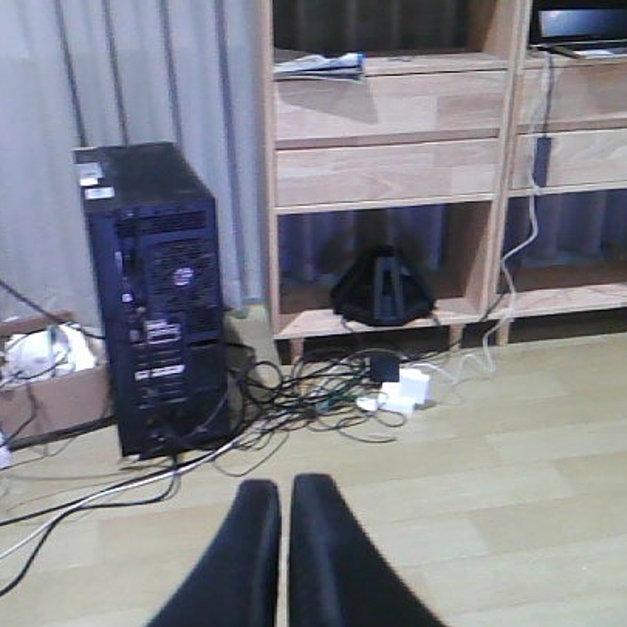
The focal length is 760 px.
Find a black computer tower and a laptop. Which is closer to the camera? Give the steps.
Black computer tower: at (146, 205), depth ≈ 146.7 cm
Laptop: at (604, 30), depth ≈ 189.9 cm
Comparison: 146.7 < 189.9
Closer to the camera: black computer tower
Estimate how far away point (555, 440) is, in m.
1.750
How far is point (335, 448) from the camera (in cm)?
173.7
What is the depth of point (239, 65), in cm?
207.4
